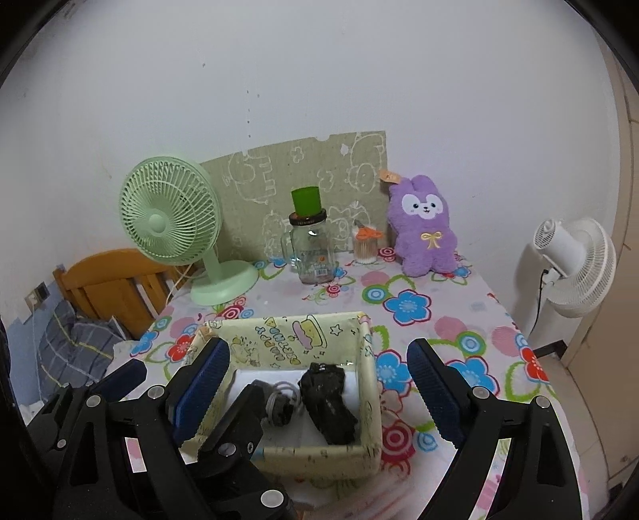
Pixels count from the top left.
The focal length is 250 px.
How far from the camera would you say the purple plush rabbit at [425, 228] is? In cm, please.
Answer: 43.9 cm
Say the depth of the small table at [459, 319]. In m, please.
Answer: 0.339 m
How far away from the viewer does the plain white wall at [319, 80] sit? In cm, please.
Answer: 40.8 cm
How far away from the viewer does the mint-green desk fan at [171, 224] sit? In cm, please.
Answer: 35.2 cm
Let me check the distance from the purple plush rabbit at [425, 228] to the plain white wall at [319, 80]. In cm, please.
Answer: 38.7 cm
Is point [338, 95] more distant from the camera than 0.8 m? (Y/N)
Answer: N
